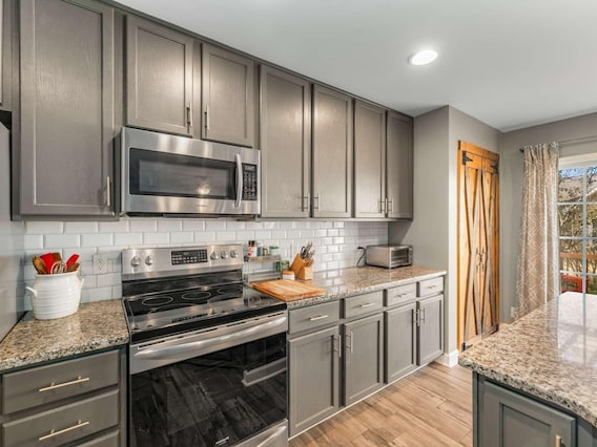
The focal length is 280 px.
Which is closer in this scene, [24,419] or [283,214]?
[24,419]

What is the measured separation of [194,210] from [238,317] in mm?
647

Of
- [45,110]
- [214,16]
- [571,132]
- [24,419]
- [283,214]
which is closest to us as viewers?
[24,419]

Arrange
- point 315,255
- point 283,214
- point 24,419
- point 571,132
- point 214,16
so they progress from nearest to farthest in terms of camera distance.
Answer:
1. point 24,419
2. point 214,16
3. point 283,214
4. point 315,255
5. point 571,132

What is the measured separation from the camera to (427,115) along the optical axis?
9.66 ft

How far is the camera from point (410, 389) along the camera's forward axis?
238 cm

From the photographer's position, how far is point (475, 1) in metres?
1.46

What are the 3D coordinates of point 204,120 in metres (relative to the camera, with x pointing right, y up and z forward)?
(-0.58, 0.63, 1.70)

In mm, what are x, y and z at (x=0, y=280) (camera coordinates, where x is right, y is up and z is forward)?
(-1156, -222, 1029)

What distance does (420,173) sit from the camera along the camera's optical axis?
9.79 feet

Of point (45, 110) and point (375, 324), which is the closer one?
point (45, 110)

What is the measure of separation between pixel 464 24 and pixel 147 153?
1.89 metres

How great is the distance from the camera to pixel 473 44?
1814 millimetres

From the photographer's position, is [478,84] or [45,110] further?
[478,84]

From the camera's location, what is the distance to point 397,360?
2346 millimetres

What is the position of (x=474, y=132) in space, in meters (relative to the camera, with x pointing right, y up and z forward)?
(1.88, 0.98, 3.13)

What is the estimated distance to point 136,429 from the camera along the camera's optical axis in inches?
45.4

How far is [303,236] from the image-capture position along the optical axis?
2.58m

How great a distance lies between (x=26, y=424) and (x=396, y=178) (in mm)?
2996

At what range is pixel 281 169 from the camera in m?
2.05

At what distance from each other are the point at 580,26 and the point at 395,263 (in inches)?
79.2

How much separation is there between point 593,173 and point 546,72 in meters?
1.68

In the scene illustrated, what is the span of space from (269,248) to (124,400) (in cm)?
138
